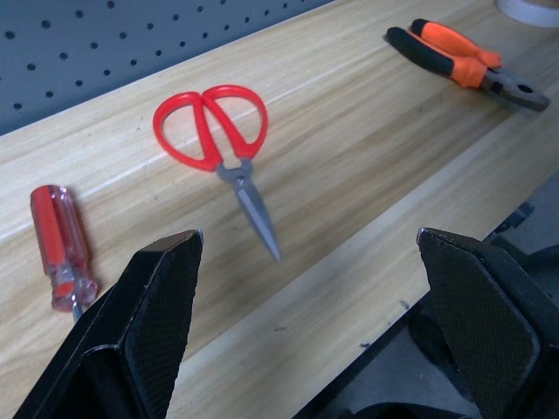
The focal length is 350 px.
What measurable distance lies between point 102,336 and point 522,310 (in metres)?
0.076

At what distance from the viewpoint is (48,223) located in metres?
0.208

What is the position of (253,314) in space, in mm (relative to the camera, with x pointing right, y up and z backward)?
(-14, -57, -191)

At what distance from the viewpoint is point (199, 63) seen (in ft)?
1.085

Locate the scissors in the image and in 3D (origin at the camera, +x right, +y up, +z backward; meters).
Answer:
(219, 140), at (-0.046, 0.056, -0.270)

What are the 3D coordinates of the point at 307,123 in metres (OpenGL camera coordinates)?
(0.024, 0.072, -0.277)

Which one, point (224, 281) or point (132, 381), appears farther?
point (224, 281)

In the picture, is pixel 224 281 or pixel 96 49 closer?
pixel 224 281

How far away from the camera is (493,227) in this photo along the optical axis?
22.0 centimetres

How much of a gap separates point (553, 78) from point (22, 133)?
18.19 inches

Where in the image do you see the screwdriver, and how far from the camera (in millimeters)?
(60, 245), 199 millimeters

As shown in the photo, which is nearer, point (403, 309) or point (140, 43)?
point (403, 309)

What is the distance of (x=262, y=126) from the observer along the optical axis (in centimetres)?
27.2

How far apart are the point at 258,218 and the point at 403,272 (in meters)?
0.095

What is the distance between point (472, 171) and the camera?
0.246m

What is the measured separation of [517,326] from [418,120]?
0.808 ft

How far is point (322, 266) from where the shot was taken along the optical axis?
0.207 m

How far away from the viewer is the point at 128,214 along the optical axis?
227 millimetres

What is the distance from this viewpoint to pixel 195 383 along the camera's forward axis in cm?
17.2
